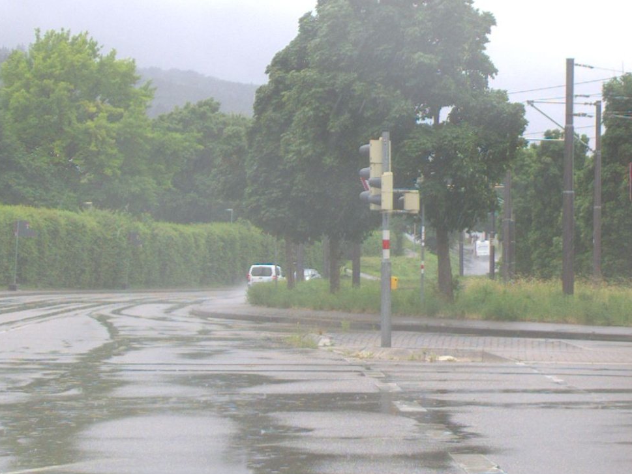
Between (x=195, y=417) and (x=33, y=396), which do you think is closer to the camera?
(x=195, y=417)

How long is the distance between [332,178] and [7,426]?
3612 cm

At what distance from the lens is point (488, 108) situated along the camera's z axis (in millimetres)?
55215

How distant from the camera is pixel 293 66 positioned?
65.0 metres

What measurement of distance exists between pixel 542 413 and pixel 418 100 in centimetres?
3174

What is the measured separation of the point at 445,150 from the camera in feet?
171

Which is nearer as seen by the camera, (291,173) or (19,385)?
(19,385)

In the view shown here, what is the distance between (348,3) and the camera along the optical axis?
213 feet

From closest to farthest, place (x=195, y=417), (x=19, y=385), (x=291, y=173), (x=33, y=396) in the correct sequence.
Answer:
(x=195, y=417)
(x=33, y=396)
(x=19, y=385)
(x=291, y=173)

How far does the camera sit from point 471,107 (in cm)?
5627

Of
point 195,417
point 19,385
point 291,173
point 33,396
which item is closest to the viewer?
point 195,417

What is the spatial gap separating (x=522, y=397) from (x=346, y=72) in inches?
1228

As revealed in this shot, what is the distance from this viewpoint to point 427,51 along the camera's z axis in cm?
5250

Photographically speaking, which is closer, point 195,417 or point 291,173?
point 195,417

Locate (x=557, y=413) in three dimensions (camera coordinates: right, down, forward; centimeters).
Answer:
(225, 164, 2098)

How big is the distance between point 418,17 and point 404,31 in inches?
23.8

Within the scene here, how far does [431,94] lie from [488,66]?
1503 mm

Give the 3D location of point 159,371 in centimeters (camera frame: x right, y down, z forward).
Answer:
(-194, 165, 2762)

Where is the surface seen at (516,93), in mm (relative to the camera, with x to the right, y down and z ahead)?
(4780, -3392, 53497)

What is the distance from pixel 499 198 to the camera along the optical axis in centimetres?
5328

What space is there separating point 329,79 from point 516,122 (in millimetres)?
4635

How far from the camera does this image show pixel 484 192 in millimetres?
53562

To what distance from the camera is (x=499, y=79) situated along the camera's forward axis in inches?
2143
